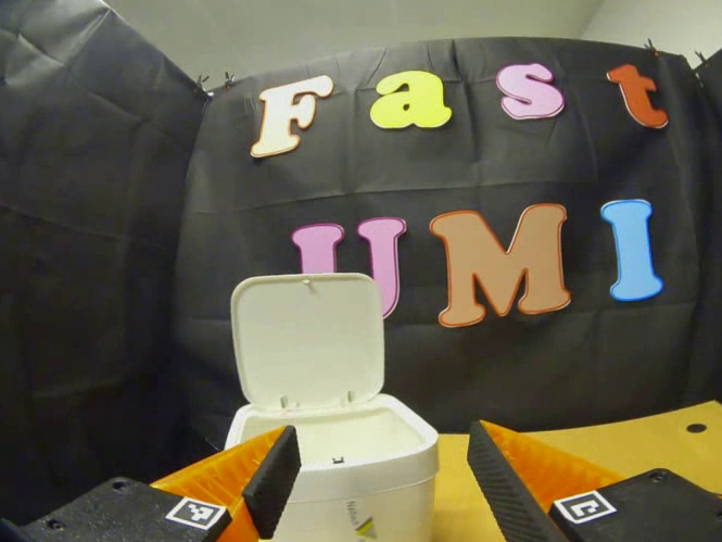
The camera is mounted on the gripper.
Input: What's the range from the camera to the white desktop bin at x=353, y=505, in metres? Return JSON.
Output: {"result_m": 0.243}
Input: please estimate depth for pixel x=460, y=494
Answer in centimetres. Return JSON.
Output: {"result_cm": 47.2}
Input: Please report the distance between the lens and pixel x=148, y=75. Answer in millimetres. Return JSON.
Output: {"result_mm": 720}
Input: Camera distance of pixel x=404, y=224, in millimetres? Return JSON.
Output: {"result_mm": 806}
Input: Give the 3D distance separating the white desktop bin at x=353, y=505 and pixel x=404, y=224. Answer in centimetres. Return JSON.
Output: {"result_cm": 68.2}
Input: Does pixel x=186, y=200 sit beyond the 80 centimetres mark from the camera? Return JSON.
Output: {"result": true}
